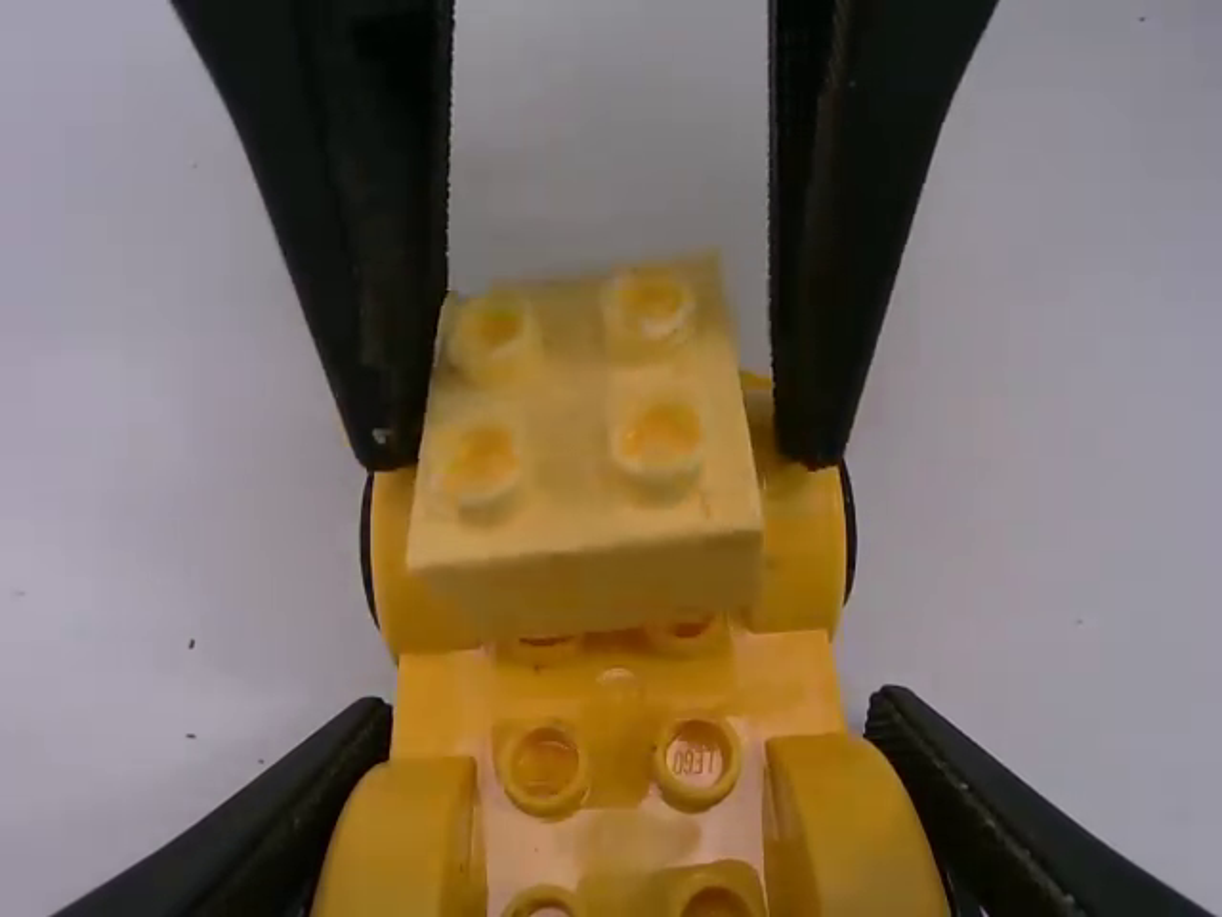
[request] width check, the pale yellow two-by-two brick near column 583, row 449 vs 0.05 meters: is it wider
A. Yes
B. No
[reply] B
[request] i need the depth for the pale yellow two-by-two brick near column 583, row 449
A. 0.140 meters
B. 0.072 meters
[reply] B
